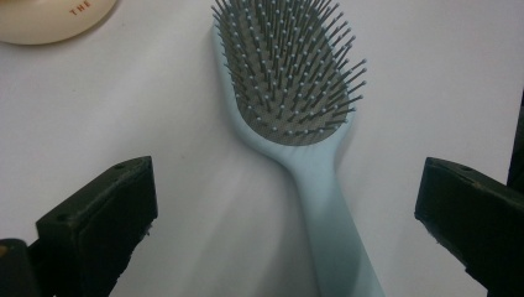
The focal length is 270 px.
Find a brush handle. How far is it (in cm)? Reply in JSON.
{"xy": [346, 277], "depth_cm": 11.4}
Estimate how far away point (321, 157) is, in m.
0.13
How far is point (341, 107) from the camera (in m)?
0.14
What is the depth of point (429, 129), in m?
0.16
